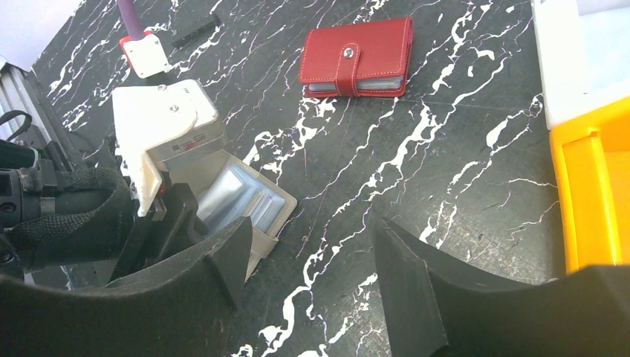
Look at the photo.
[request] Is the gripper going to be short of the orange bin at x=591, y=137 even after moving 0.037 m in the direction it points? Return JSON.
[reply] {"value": true}
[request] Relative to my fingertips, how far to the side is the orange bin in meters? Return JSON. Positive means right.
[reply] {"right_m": 0.179}
